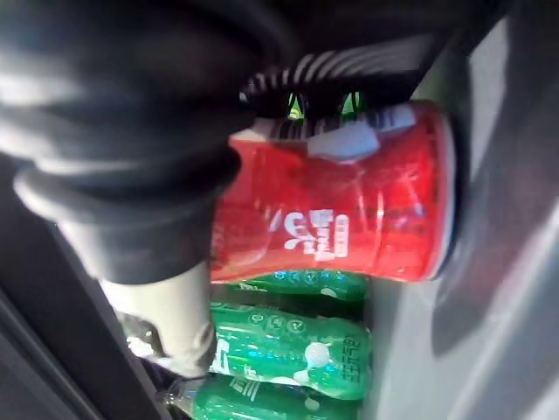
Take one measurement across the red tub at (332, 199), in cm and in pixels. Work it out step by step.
Real span ~ 4.8 cm
Endpoints: (332, 120), (333, 269)
Span in pixels = sqrt((333 - 332)**2 + (269 - 120)**2) = 149 px
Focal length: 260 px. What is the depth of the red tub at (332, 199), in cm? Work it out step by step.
Distance from the camera = focal length * real span / span in pixels = 260 * 4.8 / 149 = 8.4 cm
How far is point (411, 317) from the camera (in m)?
0.121
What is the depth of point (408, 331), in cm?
12.5
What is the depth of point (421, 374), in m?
0.108
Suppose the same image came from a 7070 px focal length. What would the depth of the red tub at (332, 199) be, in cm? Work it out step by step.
Distance from the camera = focal length * real span / span in pixels = 7070 * 4.8 / 149 = 227.8 cm
